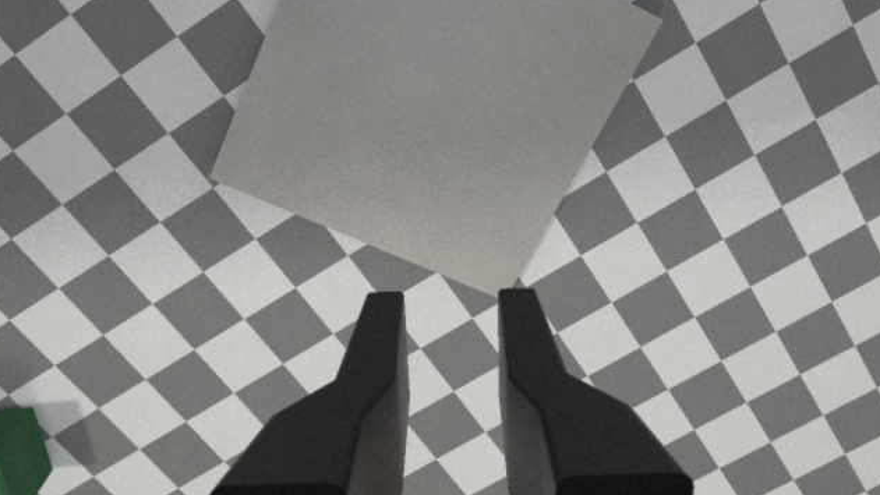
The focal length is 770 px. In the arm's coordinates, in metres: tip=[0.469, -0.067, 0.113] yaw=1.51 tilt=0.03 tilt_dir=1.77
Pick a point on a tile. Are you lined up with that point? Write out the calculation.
Tile: pixel (428, 82)
Going straight down, the gripper lands at: (442, 152)
Error right in the picture ≈ -0.002 m
Error up in the picture ≈ 0.020 m
Picture right, in the arm's axes = (cos(yaw), sin(yaw)) = (cos(1.51), sin(1.51)) = (0.061, 0.998)
Picture up, in the arm's axes = (-sin(yaw), cos(yaw)) = (-0.998, 0.061)
Move = error right × picture right + error up × picture up = -0.002 × (0.061, 0.998) + 0.020 × (-0.998, 0.061) = (-0.020, -0.001) m
New position = tip + move = (0.469, -0.067) + (-0.020, -0.001) = (0.449, -0.068) m
Distance to move = √((-0.020)² + (-0.001)²) = 0.02002 m
Lined up (within 0.02 m)? 0.02002 ≥ 0.02, so no
